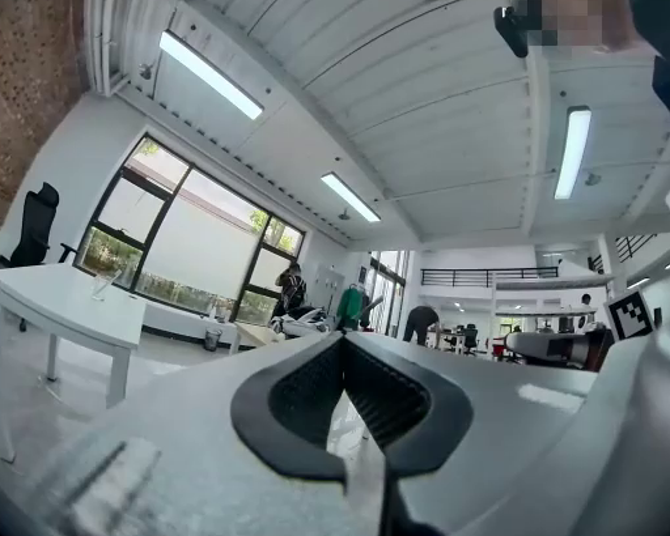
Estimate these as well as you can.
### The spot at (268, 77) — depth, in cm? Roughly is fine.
115

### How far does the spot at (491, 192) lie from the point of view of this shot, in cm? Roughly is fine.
205

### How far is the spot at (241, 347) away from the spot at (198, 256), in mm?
1588

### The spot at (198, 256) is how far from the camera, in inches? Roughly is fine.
109

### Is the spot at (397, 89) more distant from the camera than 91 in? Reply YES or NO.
NO.

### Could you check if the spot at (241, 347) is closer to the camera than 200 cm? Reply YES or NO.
NO.

